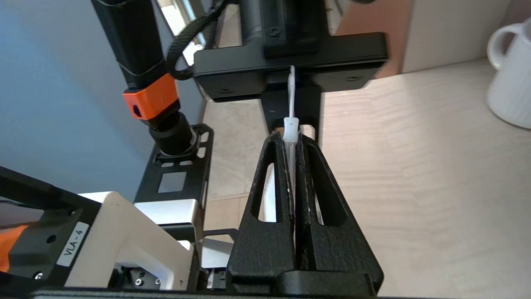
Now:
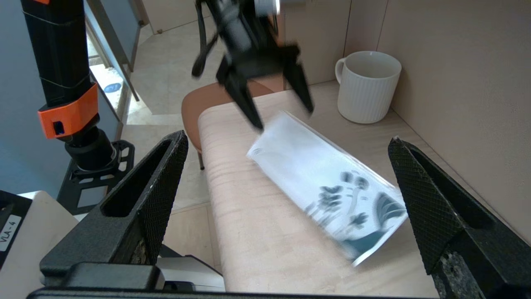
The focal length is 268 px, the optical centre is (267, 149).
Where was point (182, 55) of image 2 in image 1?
hidden
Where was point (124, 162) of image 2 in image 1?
[203, 148]
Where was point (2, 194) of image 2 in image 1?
[71, 198]
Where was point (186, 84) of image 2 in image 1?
hidden
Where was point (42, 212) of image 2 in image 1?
[112, 217]
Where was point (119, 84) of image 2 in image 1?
hidden
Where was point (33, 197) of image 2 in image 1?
[103, 200]
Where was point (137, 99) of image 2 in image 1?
hidden
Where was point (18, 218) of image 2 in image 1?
[85, 226]
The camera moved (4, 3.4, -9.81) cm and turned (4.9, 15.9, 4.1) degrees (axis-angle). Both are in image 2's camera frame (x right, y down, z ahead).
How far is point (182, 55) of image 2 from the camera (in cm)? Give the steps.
Match in image 1: hidden, so can't triangulate
Depth ≈ 245.8 cm
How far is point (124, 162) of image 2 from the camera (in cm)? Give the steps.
Match in image 1: (203, 148)
Lens distortion: small
Without the rotation = (203, 148) rotated by (-4.9, -15.9, -4.1) degrees = (117, 180)
Shift in y = 180 - 162 = 18 px
Pixels from centre = 180 - 149 = 31 px
Depth = (focal length * move down - pixels from centre * move ahead) / shift = (268 * 3.4 - 31 * (-9.81)) / 18 = (911.2 - (-304.11)) / 18 = 1215.31 / 18 = 67.5 cm
